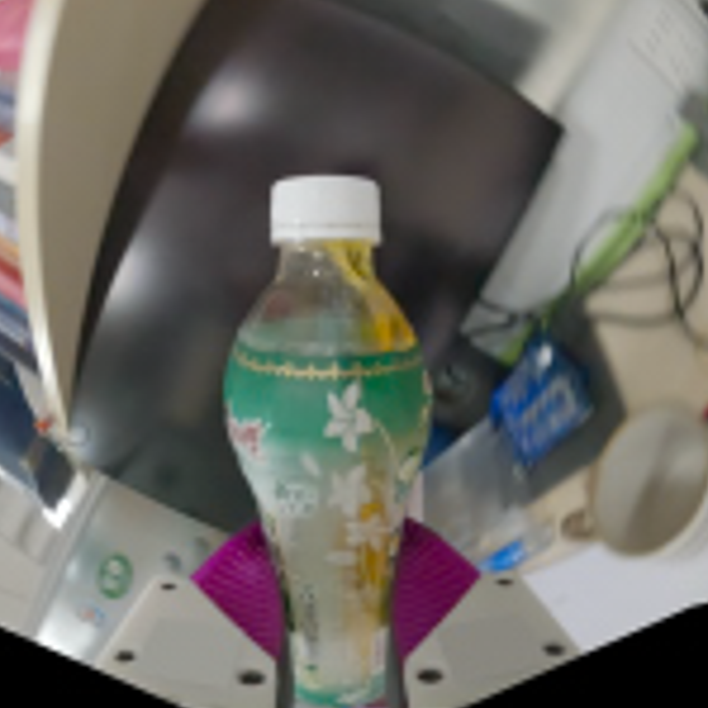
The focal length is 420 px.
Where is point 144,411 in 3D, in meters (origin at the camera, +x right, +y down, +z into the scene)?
(-0.218, 0.060, 0.394)

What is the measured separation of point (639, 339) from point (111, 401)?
0.534 metres

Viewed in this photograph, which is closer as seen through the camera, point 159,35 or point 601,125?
point 159,35

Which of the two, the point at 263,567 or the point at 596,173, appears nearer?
the point at 263,567

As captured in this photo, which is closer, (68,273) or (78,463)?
(68,273)

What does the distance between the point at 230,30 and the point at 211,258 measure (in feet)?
0.650

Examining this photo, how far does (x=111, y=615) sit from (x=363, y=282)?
0.485 m

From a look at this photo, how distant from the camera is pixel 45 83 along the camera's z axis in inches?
5.55

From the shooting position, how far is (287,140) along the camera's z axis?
287 millimetres

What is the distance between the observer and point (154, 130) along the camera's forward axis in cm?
27.8

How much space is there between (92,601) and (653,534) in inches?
20.78

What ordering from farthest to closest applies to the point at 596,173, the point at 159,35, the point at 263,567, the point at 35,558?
the point at 35,558, the point at 596,173, the point at 159,35, the point at 263,567

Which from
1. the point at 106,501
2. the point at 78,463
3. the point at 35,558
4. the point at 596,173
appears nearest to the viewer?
the point at 596,173

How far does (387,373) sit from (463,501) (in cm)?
34.1

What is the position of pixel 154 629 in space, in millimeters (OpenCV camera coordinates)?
(-44, 64, 71)

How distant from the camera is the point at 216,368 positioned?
1.224 ft

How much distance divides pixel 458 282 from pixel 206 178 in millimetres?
225

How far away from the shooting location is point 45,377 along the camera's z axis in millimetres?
343

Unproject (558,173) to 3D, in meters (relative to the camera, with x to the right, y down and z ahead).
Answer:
(0.204, -0.175, 0.344)

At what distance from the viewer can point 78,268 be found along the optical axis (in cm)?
29.9

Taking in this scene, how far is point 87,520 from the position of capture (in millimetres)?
398

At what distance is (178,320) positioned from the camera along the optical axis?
352mm

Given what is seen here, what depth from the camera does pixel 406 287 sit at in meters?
0.342
